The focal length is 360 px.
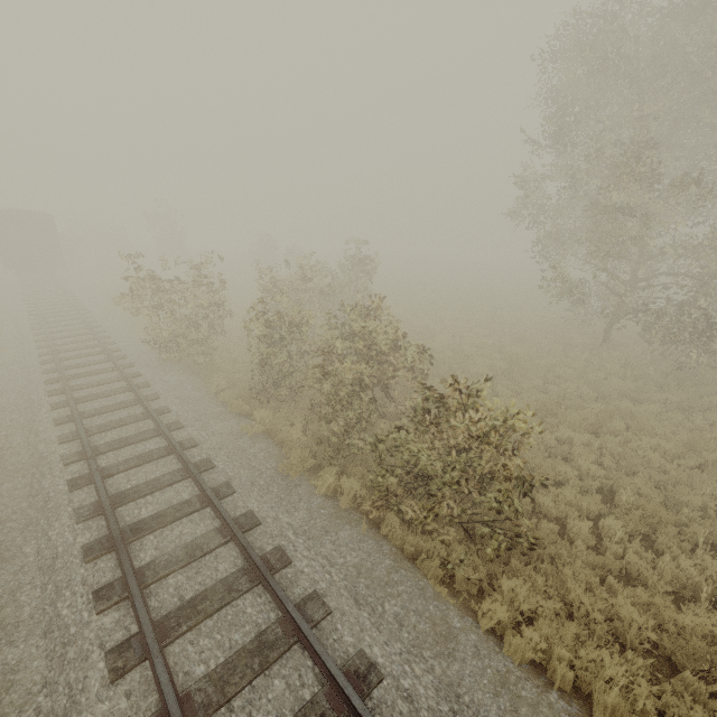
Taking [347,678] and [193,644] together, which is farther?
[193,644]

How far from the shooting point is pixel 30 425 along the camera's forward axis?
9.41 metres

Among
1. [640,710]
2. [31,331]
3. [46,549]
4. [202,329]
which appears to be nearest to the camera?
[640,710]

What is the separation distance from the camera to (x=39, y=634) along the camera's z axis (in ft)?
15.9

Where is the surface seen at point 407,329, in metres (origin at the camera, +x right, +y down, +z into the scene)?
(2.64, -1.55, 19.44)

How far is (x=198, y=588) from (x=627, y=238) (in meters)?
16.6

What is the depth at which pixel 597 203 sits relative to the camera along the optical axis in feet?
41.2

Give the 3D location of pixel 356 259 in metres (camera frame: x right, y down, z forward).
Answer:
(-0.10, -5.72, 20.67)

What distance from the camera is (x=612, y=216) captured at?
12102 millimetres

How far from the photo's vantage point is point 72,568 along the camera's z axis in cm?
560

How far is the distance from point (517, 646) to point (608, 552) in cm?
308

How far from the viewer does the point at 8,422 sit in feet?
31.5

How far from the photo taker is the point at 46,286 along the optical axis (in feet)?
83.9

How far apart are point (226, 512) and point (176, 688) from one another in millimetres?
2534

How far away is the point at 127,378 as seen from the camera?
37.7 ft

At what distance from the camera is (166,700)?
3.94 metres

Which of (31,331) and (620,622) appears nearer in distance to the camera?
(620,622)

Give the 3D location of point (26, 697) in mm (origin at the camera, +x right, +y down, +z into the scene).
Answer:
(-3916, 3995, 4227)

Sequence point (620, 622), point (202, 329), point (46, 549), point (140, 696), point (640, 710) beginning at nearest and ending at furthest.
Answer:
point (140, 696), point (640, 710), point (620, 622), point (46, 549), point (202, 329)

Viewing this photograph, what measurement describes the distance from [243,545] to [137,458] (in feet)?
12.7

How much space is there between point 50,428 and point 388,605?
9291mm

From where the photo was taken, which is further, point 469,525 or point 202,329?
point 202,329
